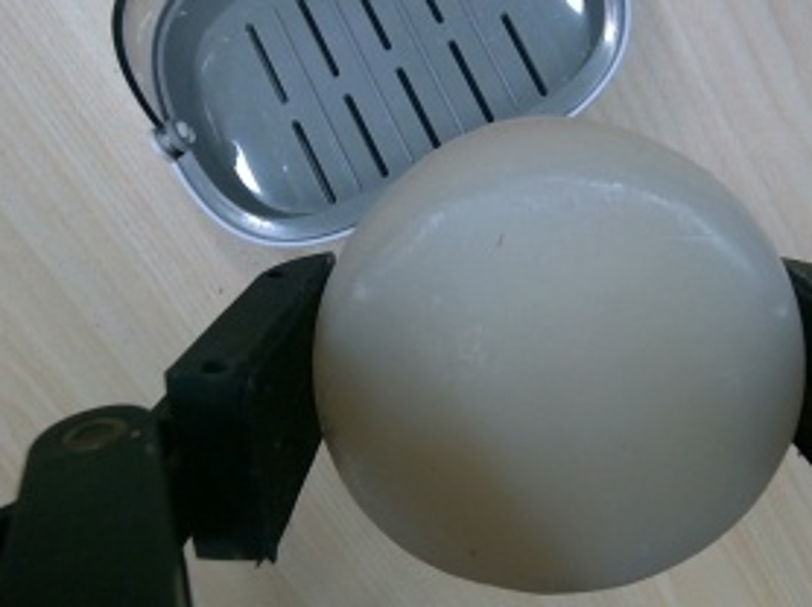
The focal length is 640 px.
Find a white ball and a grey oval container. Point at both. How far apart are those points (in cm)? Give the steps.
White ball: pixel (559, 351), depth ≈ 7.5 cm
Grey oval container: pixel (340, 30), depth ≈ 20.4 cm
Gap in the image plane ≈ 10.2 cm
Depth gap = 20.4 - 7.5 = 12.9 cm
Total distance = √(gap in the image plane² + depth gap²) = √(10.2² + 12.9²) = 16.4 cm
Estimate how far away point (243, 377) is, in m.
0.066
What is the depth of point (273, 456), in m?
0.072
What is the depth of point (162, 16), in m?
0.200
